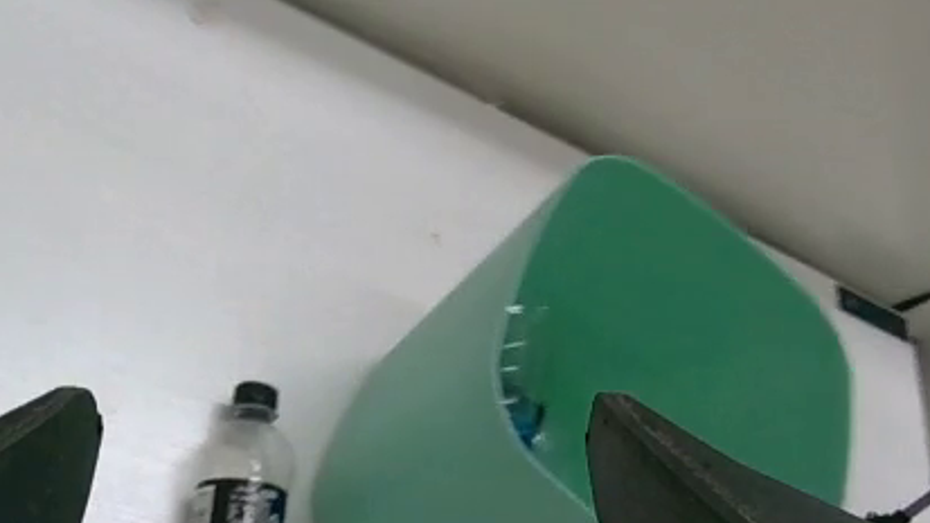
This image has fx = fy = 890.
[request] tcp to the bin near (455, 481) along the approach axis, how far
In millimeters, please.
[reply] About 127 millimeters, forward only.
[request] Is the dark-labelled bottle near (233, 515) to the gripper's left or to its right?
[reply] Left, no doubt.
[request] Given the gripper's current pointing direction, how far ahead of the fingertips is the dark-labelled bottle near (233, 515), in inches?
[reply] 6.0 inches more.
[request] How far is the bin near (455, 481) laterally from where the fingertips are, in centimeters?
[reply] 4.6 centimeters right, roughly.
